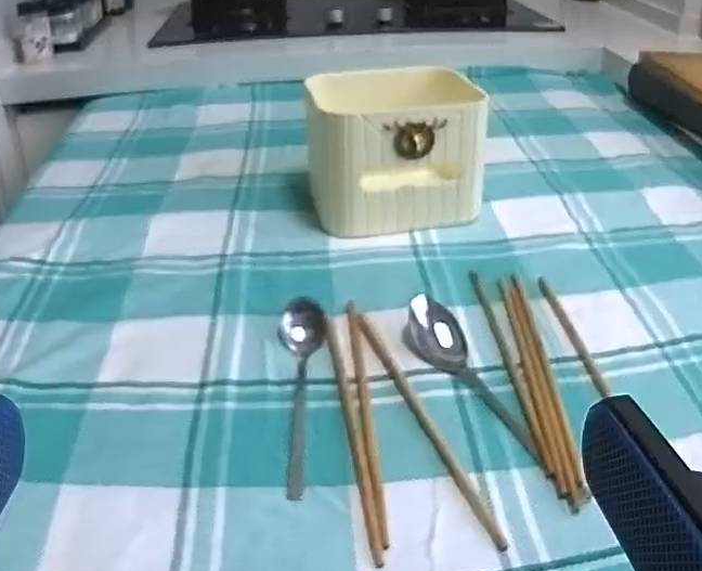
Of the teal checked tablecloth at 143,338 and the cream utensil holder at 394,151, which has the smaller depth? the teal checked tablecloth
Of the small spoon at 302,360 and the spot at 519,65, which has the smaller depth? the small spoon at 302,360
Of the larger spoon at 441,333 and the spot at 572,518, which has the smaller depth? the spot at 572,518
